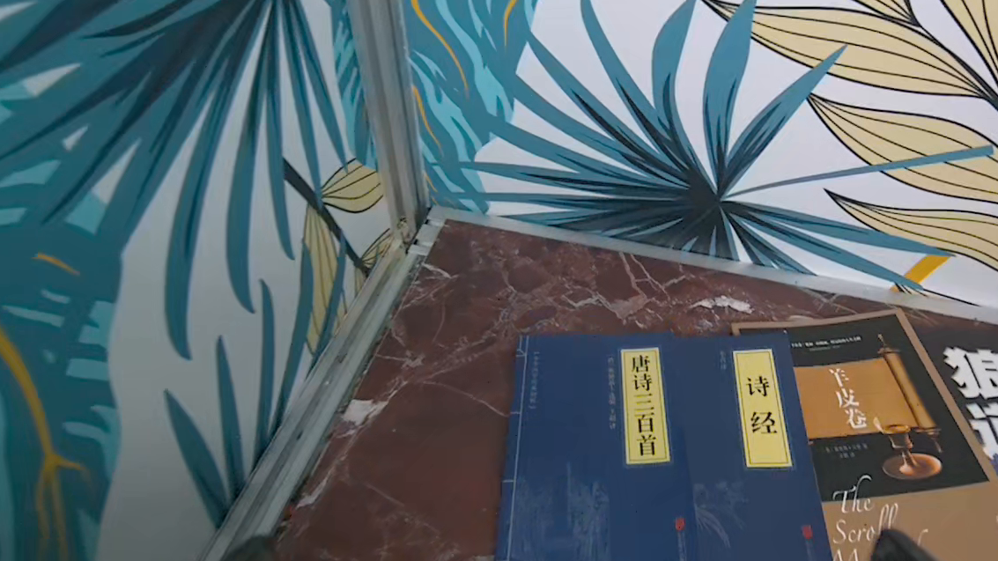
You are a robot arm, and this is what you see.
Q1. Where should a robot be, right or left of the blue book @ [764, 549], to pull it away from the side edge of the picture it's nearest?
A1. left

Q2. If the navy book @ [594, 517] were pushed sideways until it fit snugly against the blue book @ [764, 549], which way would it travel in the photo, right or left?
A2. right

